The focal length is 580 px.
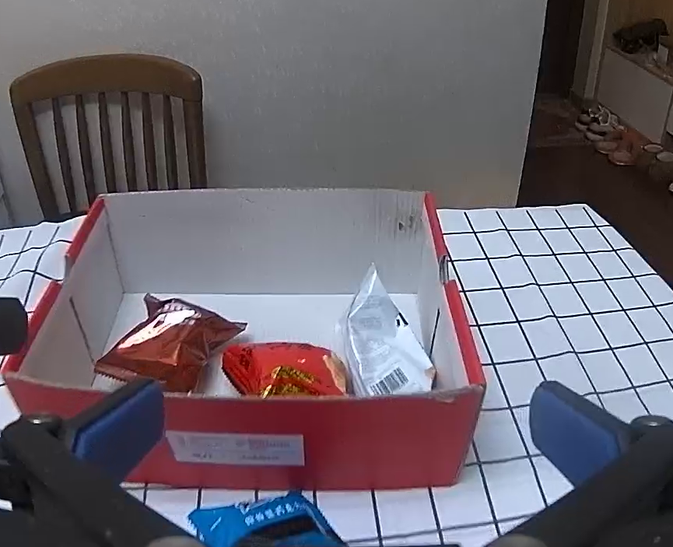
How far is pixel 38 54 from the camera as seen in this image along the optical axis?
101.9cm

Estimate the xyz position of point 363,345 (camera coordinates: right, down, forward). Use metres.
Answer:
(0.019, 0.052, 0.414)

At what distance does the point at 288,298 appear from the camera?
504 millimetres

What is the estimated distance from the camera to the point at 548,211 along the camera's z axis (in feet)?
2.065

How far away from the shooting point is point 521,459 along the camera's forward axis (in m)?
0.372

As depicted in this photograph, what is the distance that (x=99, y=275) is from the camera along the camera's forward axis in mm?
442

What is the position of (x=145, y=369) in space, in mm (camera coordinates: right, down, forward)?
(-134, 68, 389)

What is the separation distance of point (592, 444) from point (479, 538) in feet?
0.876

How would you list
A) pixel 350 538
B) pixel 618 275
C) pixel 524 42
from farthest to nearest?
pixel 524 42 > pixel 618 275 > pixel 350 538

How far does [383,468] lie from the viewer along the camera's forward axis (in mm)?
335

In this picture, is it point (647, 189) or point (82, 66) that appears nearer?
point (82, 66)

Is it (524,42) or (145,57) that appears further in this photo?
(524,42)

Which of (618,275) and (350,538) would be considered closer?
(350,538)

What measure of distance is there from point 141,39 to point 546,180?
67.74 inches

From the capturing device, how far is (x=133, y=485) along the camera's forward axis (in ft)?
1.154

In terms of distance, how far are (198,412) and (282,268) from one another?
213 millimetres

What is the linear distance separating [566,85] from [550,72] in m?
0.124

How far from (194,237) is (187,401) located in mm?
211

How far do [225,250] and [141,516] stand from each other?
1.392 feet

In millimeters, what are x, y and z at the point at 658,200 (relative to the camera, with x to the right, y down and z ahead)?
(1326, -292, 2114)

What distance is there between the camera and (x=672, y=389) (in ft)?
1.360

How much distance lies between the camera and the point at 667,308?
49.4 cm

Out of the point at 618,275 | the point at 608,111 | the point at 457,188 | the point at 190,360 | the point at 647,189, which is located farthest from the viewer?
the point at 608,111
